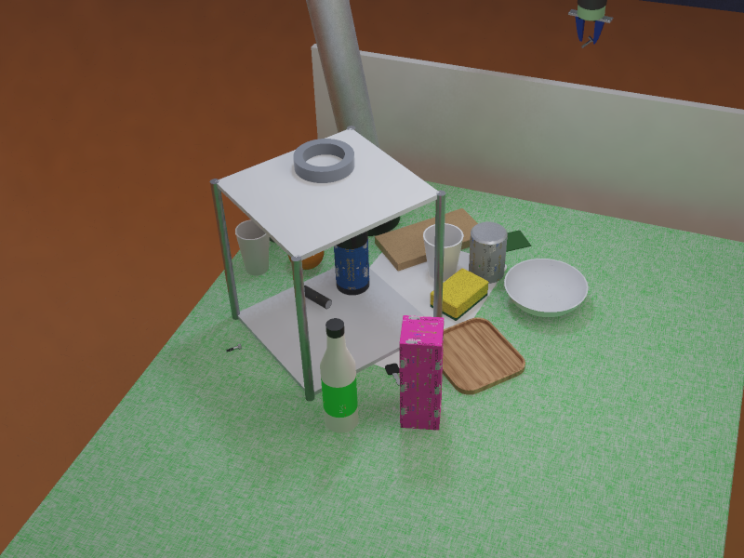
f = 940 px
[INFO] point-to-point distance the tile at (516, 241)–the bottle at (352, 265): 0.40 m
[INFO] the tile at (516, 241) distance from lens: 2.05 m
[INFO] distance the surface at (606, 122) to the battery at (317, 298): 0.74 m
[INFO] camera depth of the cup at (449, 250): 1.89 m
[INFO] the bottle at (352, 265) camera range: 1.86 m
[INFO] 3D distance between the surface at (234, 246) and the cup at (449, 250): 1.30 m
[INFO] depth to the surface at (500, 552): 1.46 m
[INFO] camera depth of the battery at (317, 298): 1.88 m
